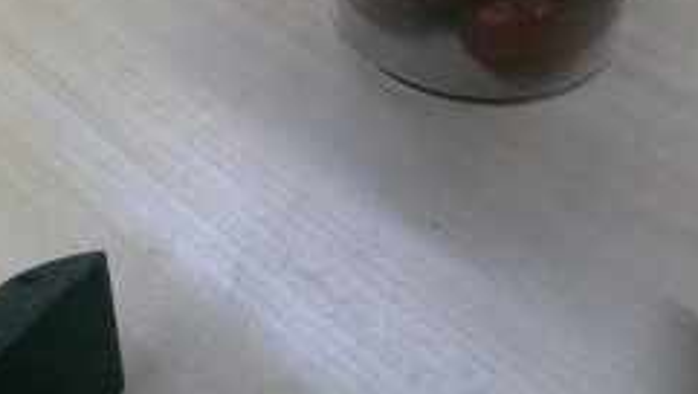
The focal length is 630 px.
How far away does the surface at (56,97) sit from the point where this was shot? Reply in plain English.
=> The distance between the lens and the surface at (56,97) is 12.5 centimeters.
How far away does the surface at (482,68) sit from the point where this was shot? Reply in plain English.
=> The distance between the lens and the surface at (482,68) is 11.4 centimeters.
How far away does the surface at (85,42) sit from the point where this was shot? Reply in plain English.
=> The distance between the lens and the surface at (85,42) is 13.2 centimeters.
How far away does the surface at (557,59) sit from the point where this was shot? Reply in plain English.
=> The distance between the lens and the surface at (557,59) is 11.3 centimeters.
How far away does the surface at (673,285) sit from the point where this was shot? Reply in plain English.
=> The distance between the lens and the surface at (673,285) is 10.2 centimeters.
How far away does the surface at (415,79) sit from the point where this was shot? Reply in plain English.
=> The distance between the lens and the surface at (415,79) is 12.1 centimeters.
